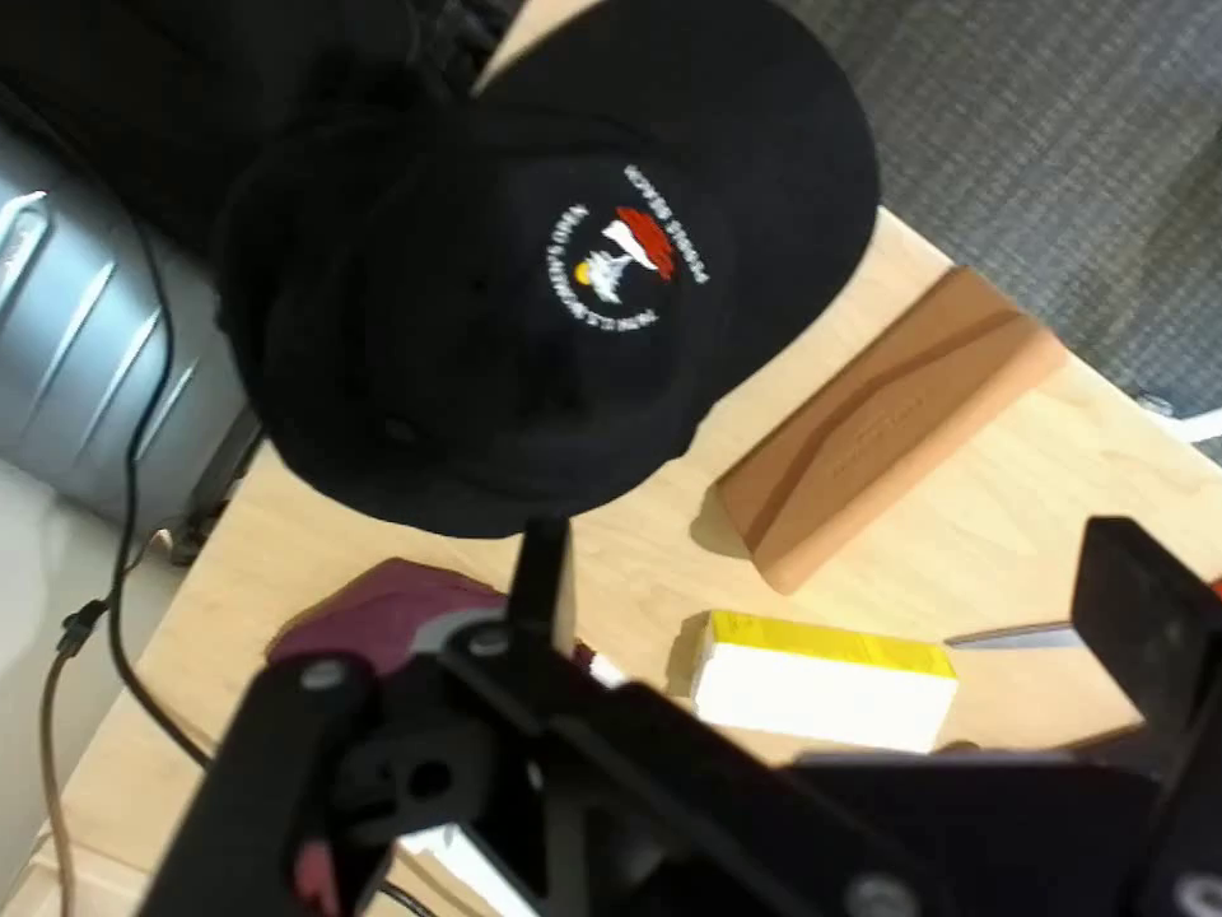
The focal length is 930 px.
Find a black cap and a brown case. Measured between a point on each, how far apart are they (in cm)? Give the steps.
Black cap: at (528, 263), depth ≈ 34.3 cm
Brown case: at (964, 352), depth ≈ 40.5 cm
Gap in the image plane ≈ 18.2 cm
Depth gap = 40.5 − 34.3 = 6.2 cm
Straight-line distance = √(gap in the image plane² + depth gap²) = √(18.2² + 6.2²) = 19.2 cm
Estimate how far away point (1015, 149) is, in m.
1.14
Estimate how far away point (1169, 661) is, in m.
0.13
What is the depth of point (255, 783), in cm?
9.0
